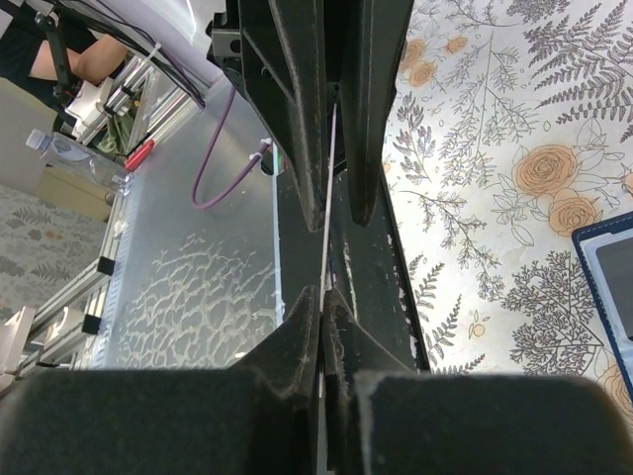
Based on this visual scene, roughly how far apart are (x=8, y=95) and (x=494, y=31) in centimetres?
262.9

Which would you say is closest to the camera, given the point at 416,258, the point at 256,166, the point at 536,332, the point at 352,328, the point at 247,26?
the point at 352,328

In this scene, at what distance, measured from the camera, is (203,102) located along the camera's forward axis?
77.2 cm

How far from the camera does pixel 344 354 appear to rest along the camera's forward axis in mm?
83

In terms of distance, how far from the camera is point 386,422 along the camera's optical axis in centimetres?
3.1

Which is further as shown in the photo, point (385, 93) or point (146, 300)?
point (146, 300)

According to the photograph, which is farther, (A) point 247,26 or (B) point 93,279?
(B) point 93,279

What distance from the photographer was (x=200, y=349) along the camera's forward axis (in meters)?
0.46

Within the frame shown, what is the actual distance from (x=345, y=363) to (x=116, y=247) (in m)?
0.78

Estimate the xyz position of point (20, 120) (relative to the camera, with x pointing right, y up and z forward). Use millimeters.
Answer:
(-1535, 607, 2233)

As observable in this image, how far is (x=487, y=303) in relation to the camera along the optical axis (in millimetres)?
273

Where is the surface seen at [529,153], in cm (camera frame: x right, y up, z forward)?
(15.0, 5.9, 29.7)

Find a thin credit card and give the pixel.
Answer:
[330, 197]

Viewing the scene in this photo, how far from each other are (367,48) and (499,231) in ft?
0.67

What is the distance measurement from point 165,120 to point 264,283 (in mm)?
601

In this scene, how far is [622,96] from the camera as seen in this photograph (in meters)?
0.27

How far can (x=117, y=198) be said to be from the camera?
88.0 cm

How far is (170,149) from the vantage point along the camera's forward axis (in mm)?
786
